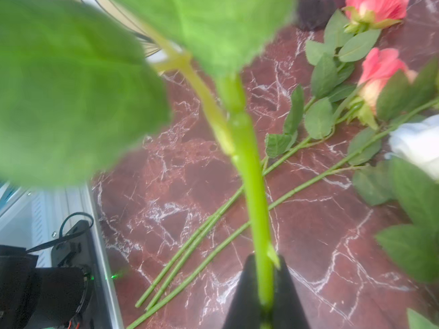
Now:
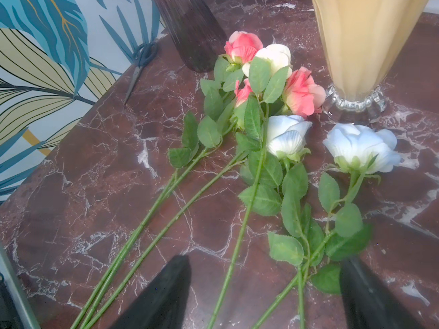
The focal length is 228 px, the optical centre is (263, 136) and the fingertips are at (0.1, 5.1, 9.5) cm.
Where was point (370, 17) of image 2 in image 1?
out of view
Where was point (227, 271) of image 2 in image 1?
[322, 316]
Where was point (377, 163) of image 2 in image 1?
out of view
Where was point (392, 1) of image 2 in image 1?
out of view
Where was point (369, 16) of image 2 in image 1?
out of view
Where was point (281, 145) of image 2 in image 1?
out of view
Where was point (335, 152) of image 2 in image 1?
out of view
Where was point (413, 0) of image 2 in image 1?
out of view
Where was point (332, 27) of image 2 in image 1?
out of view
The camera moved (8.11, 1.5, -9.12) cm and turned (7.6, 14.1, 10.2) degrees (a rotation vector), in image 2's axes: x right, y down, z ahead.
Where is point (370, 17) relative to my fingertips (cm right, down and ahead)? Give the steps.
In image 1: out of view, so can't triangulate
Depth by eye ≈ 18.1 cm
Right of the camera ≈ 8.5 cm
Down from the camera ≈ -8.9 cm
From the fingertips = (right, down, depth) - fingertips = (8.5, -8.9, 18.1) - (0.1, 5.1, 9.5) = (8.4, -14.0, 8.6) cm
Between the fingers? no
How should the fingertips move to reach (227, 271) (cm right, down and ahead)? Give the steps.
In image 1: (322, 316)
Lens distortion: small
Corrected for the turn = (322, 316) rotated by (-7.6, -14.1, -10.2) degrees = (304, 349)
Disparity in y = 349 - 271 = 78 px
Pixels from centre = 349 - 136 = 213 px
Depth = (focal length · move down - pixels from centre · move ahead) / disparity = (228 · 1.5 - 213 · (-9.12)) / 78 = (342 - (-1942.56)) / 78 = 2284.56 / 78 = 29.3 cm
Right of the camera ≈ -4.6 cm
Down from the camera ≈ 16.3 cm
From the fingertips = (right, down, depth) - fingertips = (-4.6, 16.3, 29.3) - (0.1, 5.1, 9.5) = (-4.7, 11.2, 19.8) cm
Between the fingers? no
